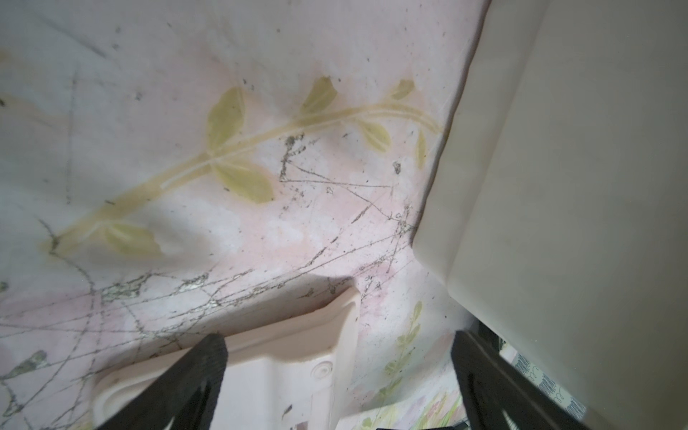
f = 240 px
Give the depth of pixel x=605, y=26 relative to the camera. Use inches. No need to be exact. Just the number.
4

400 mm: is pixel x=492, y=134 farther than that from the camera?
No.

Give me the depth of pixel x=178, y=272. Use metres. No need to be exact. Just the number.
0.11

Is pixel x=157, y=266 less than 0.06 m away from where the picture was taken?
No.

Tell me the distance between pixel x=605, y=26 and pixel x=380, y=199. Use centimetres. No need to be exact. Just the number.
13

